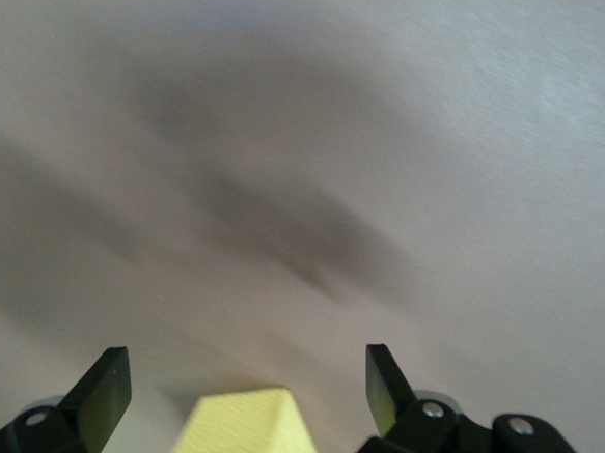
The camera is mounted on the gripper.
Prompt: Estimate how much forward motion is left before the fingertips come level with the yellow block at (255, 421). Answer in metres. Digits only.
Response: 0.039

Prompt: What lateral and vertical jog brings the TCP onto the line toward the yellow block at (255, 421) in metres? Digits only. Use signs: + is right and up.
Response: 0.001, -0.059

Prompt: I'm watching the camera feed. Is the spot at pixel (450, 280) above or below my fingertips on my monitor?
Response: above

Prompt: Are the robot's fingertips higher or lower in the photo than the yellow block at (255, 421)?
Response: higher

